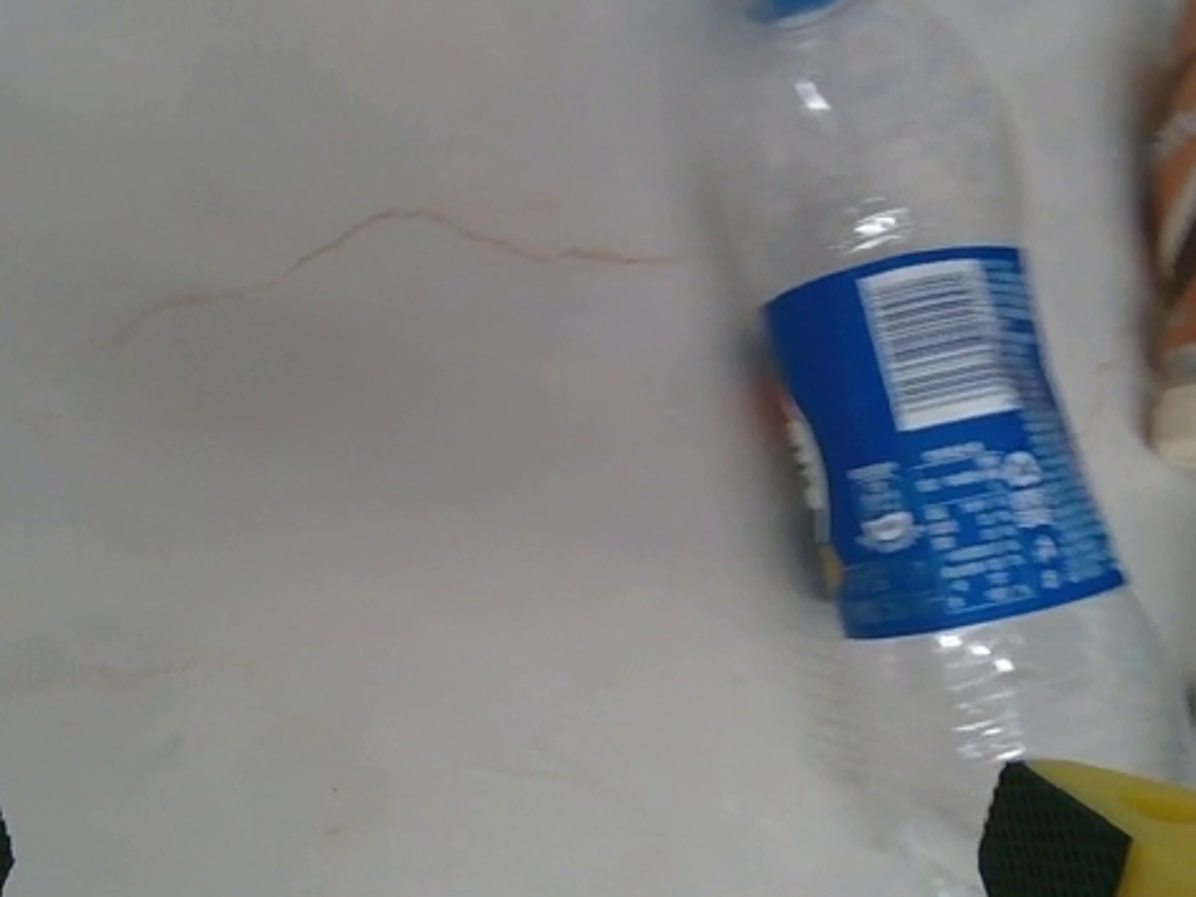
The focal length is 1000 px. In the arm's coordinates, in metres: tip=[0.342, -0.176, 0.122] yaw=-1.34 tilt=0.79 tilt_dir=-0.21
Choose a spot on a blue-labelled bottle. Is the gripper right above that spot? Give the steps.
Blue-labelled bottle: pixel (1007, 644)
Going straight down, the gripper lands at: (271, 754)
Gap right in the image ≈ 0.135 m
Gap up in the image ≈ 0.019 m
Image right, in the arm's axes = (cos(yaw), sin(yaw)) = (cos(-1.34), sin(-1.34)) = (0.229, -0.973)
Image up, in the arm's axes = (-sin(yaw), cos(yaw)) = (0.973, 0.229)
Move = gap right * image right + gap up * image up = 0.135 * (0.229, -0.973) + 0.019 * (0.973, 0.229) = (0.049, -0.127) m
Goal = tip + move = (0.342, -0.176) + (0.049, -0.127) = (0.391, -0.303) m
Length of the move = sqrt(0.049^2 + (-0.127)^2) = 0.136 m
Lined up (within 0.02 m)? 0.136 >= 0.02, so no
